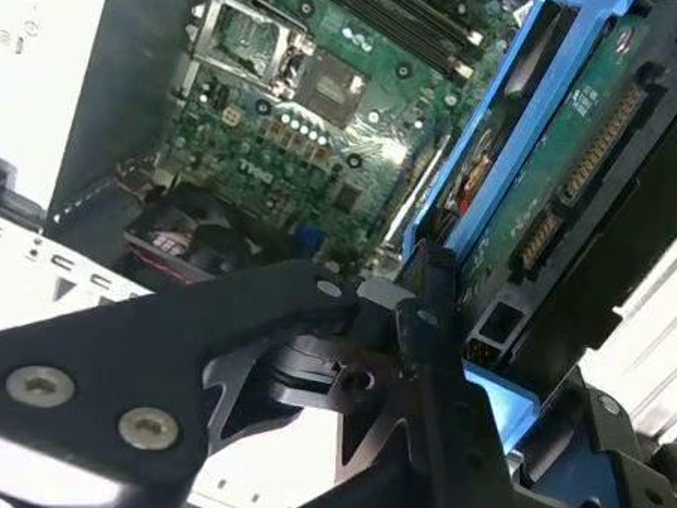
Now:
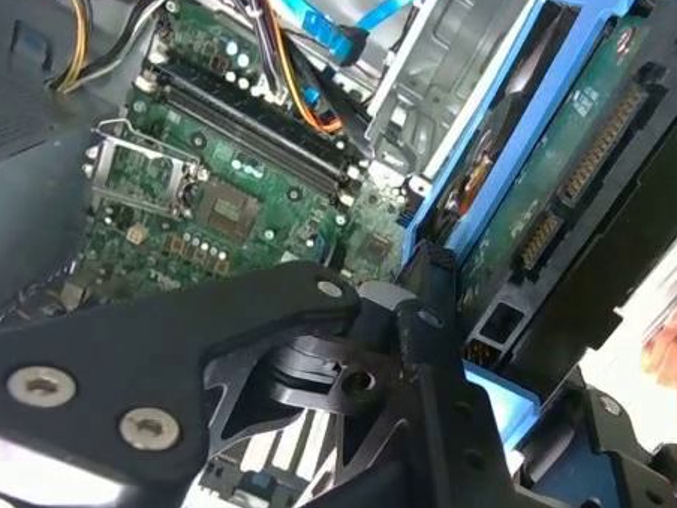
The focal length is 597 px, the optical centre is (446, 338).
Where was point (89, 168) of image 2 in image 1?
[193, 30]
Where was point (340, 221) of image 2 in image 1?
[451, 101]
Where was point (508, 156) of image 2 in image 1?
moved
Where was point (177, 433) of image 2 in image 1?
on the gripper
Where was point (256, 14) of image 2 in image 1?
out of view
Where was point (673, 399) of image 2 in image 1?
out of view
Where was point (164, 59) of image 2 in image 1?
out of view
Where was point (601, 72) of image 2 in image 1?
moved
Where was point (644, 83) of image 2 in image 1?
moved
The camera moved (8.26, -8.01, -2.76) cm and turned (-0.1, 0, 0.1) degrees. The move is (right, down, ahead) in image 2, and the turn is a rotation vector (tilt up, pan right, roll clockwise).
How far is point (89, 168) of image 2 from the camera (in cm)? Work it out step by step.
Match in image 1: (193, 30)
Lens distortion: small
With the camera's turn undone = (193, 30) rotated by (0.1, 0, -0.1) degrees = (192, 29)
Disparity in y = 29 − 168 = -139 px
Pixels from centre = 29 − 338 = -309 px
Depth = (focal length × move down − pixels from centre × move ahead) ÷ disparity = (597 × (-8.01) − (-309) × (-2.76)) ÷ (-139) = (-4781.97 − 852.84) ÷ (-139) = -5634.81 ÷ (-139) = 40.5 cm
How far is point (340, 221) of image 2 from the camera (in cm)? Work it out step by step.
Match in image 1: (451, 101)
Lens distortion: small
With the camera's turn undone = (451, 101) rotated by (0.1, 0, -0.1) degrees = (451, 100)
Disparity in y = 100 − 221 = -121 px
Pixels from centre = 100 − 338 = -238 px
Depth = (focal length × move down − pixels from centre × move ahead) ÷ disparity = (597 × (-8.01) − (-238) × (-2.76)) ÷ (-121) = (-4781.97 − 656.88) ÷ (-121) = -5438.85 ÷ (-121) = 44.9 cm
